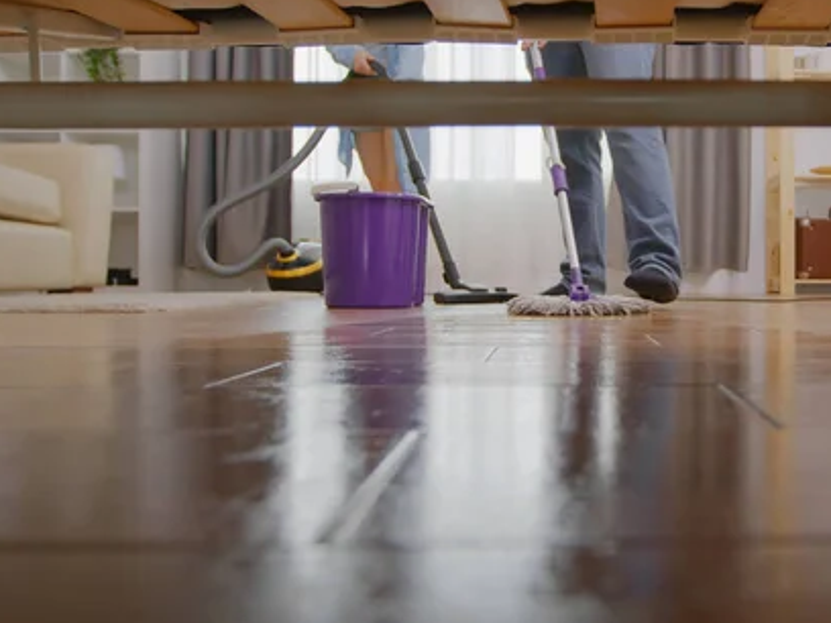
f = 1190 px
The mop is at a depth of 3.03 m.
Looking through the camera, the purple bucket is about 3.28 m away.
The surface at (7, 96) sits 1.75 m from the camera.
The mop near (567, 229) lies at a distance from the surface at (524, 233) of about 2.26 m.
Measured from the camera, the farther of the surface at (524, 233) and the surface at (21, 269) is the surface at (524, 233).
Taking depth into account, the surface at (742, 157) and the purple bucket near (373, 249) are 2.55 m apart.
From the viewpoint of this photo, the surface at (742, 157) is 5.43 m away.
